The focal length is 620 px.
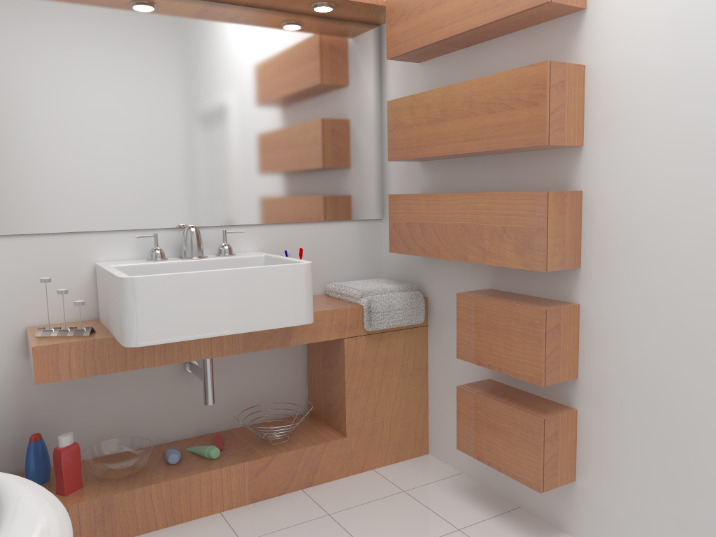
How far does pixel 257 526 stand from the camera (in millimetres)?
2194

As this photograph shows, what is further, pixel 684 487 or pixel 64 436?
pixel 64 436

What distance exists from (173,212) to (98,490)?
1.04 m

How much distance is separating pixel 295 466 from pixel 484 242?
114cm

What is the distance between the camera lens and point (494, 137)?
2.03 m

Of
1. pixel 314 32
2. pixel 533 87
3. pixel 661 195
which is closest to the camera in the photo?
pixel 661 195

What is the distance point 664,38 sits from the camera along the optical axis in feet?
5.49

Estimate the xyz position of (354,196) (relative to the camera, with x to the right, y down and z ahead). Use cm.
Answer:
(-1, -33, 286)

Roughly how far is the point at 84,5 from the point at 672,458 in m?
2.43

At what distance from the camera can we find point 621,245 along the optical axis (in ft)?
6.03

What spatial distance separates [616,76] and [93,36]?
1792mm

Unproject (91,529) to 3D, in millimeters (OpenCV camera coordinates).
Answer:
(-887, 871, 2067)

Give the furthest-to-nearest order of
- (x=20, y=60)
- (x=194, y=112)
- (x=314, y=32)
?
(x=314, y=32), (x=194, y=112), (x=20, y=60)

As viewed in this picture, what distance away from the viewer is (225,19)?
249cm

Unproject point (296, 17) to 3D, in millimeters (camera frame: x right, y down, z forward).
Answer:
(-263, -1065, 2636)

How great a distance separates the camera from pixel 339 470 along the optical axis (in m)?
2.54

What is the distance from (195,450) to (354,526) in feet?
2.26

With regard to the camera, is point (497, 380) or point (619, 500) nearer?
point (619, 500)

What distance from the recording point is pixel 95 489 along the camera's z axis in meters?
2.13

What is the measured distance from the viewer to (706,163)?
1.60 metres

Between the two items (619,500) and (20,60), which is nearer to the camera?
(619,500)

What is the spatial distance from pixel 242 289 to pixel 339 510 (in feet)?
2.99

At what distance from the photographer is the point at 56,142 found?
87.5 inches
